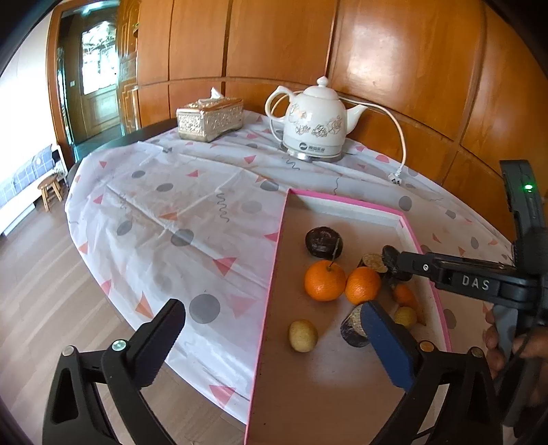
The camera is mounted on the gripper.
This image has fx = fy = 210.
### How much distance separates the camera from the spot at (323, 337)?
Around 0.174 m.

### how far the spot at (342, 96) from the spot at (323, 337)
Straight line: 0.572 m.

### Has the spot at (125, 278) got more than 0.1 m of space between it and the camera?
yes

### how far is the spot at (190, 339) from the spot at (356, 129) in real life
Looks like 0.592 m.

